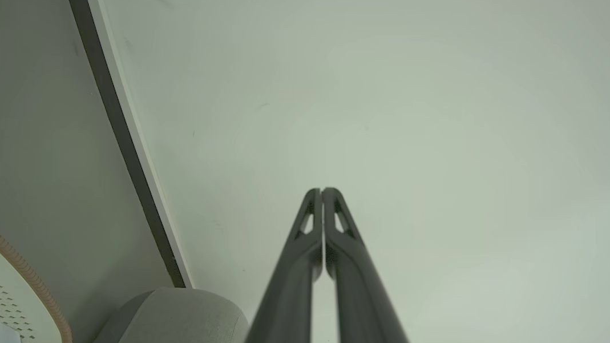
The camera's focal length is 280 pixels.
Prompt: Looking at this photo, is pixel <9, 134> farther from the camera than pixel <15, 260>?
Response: Yes

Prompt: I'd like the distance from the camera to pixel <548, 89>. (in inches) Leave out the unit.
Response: 22.1

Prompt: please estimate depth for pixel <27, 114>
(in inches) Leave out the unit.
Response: 19.0

